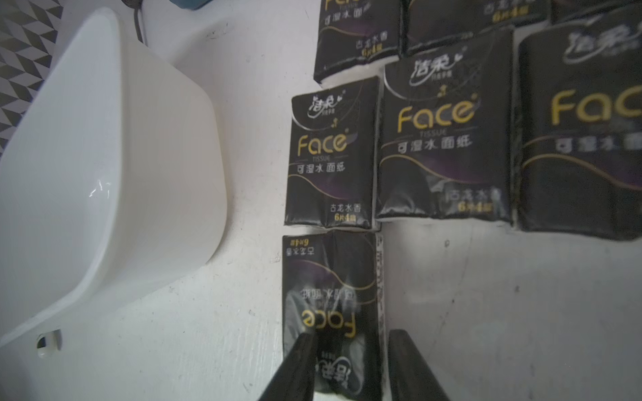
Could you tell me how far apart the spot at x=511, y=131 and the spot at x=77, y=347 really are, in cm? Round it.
37 cm

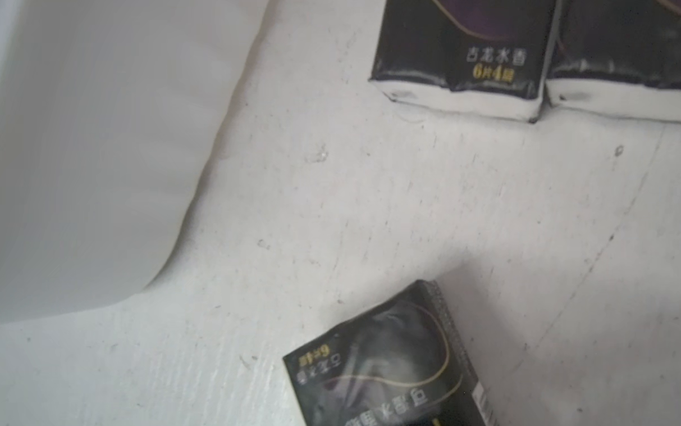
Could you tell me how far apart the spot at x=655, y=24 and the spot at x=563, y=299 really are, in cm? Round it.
6 cm

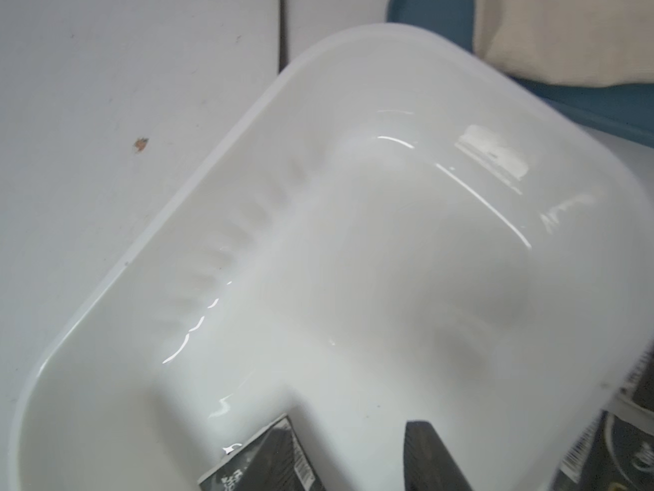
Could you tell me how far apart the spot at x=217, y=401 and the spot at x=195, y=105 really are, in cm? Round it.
17 cm

